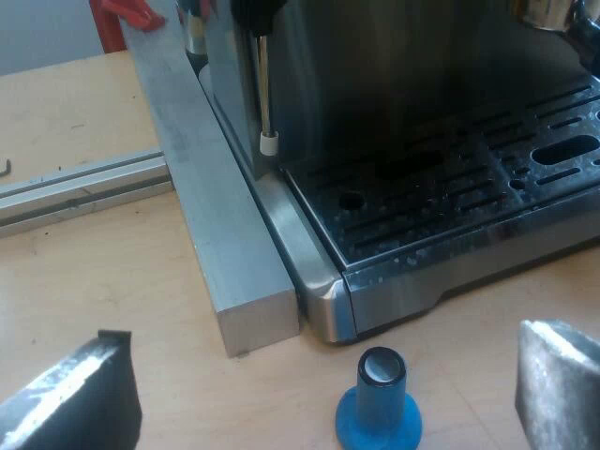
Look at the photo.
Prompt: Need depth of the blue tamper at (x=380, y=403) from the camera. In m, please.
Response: 0.29m

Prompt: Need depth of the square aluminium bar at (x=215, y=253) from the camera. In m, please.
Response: 0.38m

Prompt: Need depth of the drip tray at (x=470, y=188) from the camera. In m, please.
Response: 0.40m

